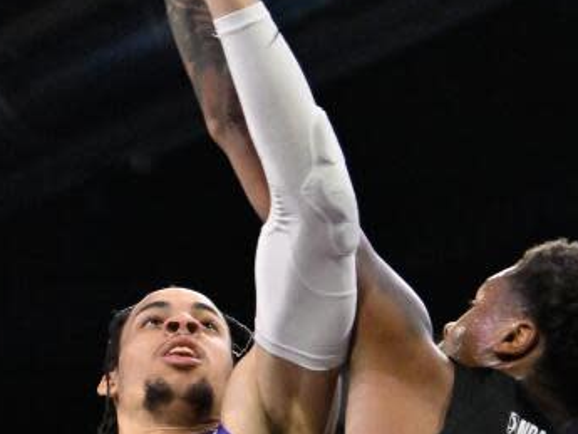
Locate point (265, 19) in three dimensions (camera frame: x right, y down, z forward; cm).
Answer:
(-3, -26, 579)

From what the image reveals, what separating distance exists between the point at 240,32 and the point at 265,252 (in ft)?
0.99

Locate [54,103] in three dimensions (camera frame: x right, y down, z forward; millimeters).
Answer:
(-1035, -503, 19590)

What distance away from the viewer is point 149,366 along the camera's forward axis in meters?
7.51

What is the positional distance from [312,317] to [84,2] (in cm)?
1341

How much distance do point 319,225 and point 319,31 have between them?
13.1m

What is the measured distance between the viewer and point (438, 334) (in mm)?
24735

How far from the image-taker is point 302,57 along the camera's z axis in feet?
61.4

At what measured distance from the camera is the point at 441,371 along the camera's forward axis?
5828 millimetres

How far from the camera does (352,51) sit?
18810 millimetres

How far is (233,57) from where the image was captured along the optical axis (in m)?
5.71

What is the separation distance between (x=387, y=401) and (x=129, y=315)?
81.7 inches

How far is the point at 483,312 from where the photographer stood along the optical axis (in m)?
6.19

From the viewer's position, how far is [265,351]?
247 inches

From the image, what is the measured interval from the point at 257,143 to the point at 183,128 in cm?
1492

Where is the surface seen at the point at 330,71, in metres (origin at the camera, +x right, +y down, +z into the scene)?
(0.18, -0.62, 19.04)

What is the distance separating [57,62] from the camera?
19.3 meters

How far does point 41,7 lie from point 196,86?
1400 centimetres
